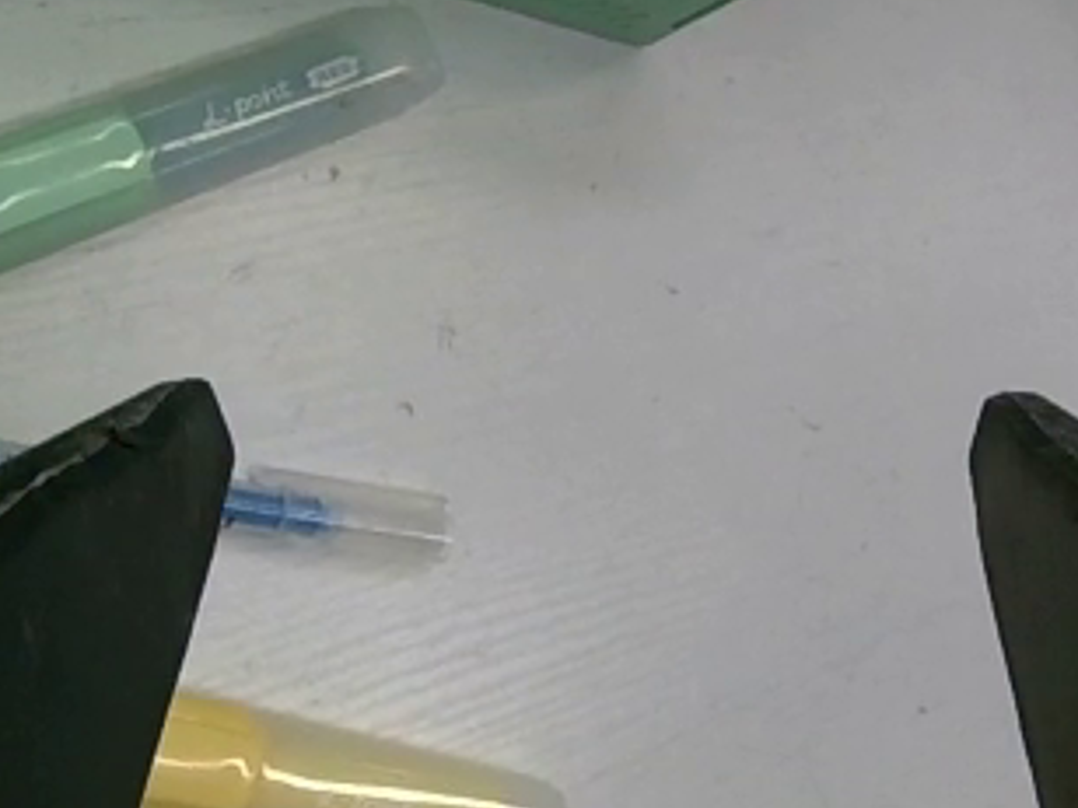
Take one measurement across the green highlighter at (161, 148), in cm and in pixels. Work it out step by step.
Real span ~ 2.5 cm
Endpoints: (137, 85), (181, 199)
Span in the image = sqrt((181 - 137)**2 + (199 - 85)**2) = 122 px
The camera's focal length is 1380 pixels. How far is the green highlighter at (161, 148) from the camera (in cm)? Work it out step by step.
Distance = focal length * real span / span in the image = 1380 * 2.5 / 122 = 28.3 cm
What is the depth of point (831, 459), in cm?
38.0
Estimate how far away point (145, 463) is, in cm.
12.8
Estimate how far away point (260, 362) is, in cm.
29.5
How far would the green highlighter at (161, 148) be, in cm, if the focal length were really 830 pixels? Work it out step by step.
Distance = focal length * real span / span in the image = 830 * 2.5 / 122 = 17.0 cm
